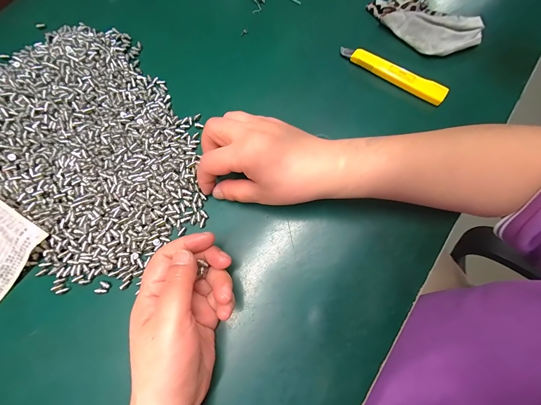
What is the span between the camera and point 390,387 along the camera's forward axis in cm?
22.2

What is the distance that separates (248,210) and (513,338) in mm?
228

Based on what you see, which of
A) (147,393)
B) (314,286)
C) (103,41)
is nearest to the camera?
(147,393)

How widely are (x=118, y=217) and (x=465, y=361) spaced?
321 mm

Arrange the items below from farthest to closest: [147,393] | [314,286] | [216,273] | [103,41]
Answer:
[103,41] > [314,286] > [216,273] > [147,393]

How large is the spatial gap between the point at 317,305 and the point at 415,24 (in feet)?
1.110

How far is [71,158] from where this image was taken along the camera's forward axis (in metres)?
0.269

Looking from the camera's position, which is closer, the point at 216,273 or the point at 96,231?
the point at 216,273

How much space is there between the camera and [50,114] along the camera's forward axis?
281 mm

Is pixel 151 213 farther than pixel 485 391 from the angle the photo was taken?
Yes

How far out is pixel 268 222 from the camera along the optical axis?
0.255m

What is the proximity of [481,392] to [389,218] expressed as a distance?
5.47 inches

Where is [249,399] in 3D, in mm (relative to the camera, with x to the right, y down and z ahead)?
(-17, 160, 209)

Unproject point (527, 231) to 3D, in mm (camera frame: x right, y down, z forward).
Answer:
(216, 24, 216)

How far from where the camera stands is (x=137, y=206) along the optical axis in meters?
0.251

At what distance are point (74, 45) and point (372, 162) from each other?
0.356 metres

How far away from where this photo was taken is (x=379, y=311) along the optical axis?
0.226 m

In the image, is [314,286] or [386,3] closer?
[314,286]

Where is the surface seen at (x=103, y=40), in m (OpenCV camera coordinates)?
(-0.206, -0.199, 0.315)

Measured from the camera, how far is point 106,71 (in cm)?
29.8

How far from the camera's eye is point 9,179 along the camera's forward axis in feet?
0.839

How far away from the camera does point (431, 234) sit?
248mm

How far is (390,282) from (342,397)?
4.05 inches
